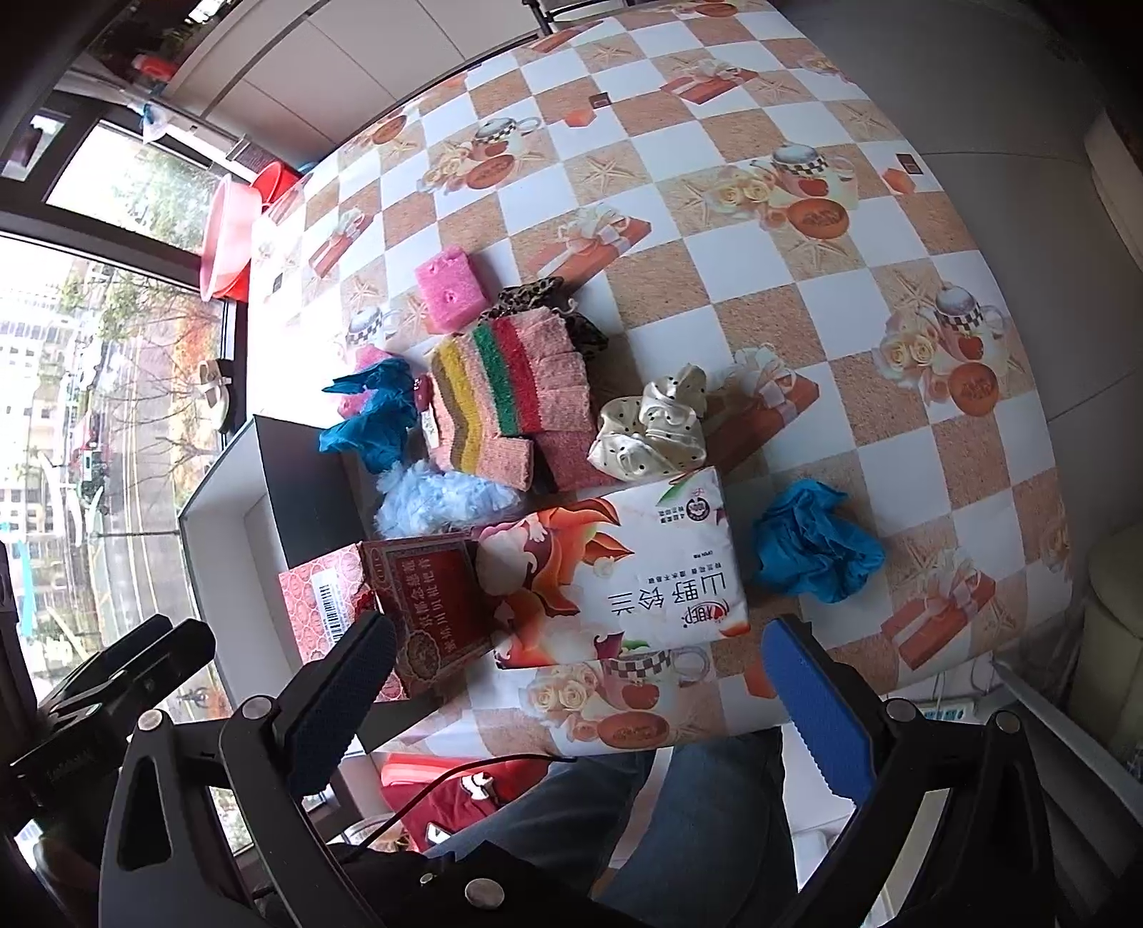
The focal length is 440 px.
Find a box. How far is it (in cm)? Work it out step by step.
Position in the image: (633, 572)
Opposite edges: (591, 498), (627, 657)
Size in pixels = sqrt((627 - 591)^2 + (657 - 498)^2) = 163 px
Actual size: about 9.0 cm
Depth = focal length * actual size / size in pixels = 440 * 9.0 / 163 = 24.3 cm
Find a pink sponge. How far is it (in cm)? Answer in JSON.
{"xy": [450, 288], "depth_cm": 32.0}
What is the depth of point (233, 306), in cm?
105.4
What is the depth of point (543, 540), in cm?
24.6
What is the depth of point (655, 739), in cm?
27.8
